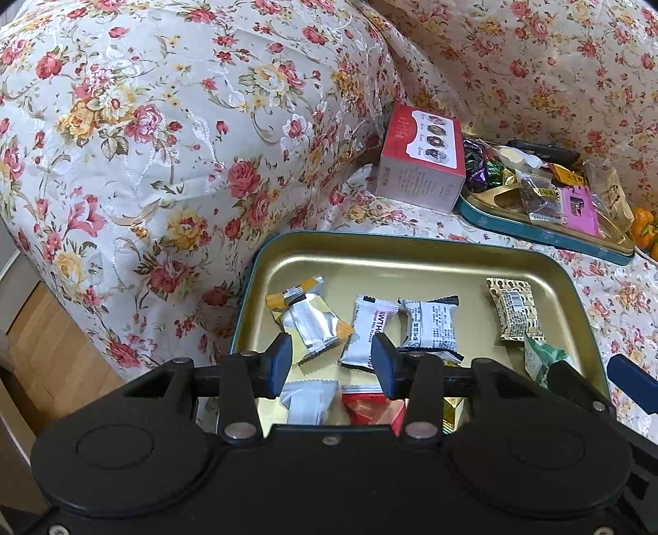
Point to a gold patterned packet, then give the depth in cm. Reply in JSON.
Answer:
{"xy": [514, 309], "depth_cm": 24.1}

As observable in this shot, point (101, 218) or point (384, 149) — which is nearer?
point (101, 218)

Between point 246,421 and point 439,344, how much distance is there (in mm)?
186

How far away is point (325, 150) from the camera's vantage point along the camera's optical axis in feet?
0.90

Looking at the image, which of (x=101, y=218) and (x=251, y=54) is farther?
(x=251, y=54)

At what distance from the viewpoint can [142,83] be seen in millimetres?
140

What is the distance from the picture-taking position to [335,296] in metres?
0.27

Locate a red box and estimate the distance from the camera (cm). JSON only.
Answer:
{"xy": [420, 163], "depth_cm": 31.3}

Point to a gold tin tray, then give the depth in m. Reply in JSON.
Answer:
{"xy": [370, 259], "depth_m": 0.291}

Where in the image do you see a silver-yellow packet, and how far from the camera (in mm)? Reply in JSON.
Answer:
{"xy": [309, 319], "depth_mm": 233}

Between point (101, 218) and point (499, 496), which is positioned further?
point (101, 218)

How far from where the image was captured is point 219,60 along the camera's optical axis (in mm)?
174

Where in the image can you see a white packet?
(364, 338)

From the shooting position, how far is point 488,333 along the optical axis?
9.70 inches

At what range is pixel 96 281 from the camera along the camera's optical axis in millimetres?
132

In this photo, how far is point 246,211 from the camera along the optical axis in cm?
20.6

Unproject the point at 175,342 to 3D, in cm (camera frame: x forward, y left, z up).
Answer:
(18.0, 10.4, -5.0)

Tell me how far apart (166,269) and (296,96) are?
0.16 metres

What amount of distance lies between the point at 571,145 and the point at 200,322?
0.57m

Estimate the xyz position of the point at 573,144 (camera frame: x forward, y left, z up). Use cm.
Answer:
(36.0, -40.1, 20.4)

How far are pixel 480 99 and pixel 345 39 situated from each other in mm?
253

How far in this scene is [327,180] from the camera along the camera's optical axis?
328 millimetres
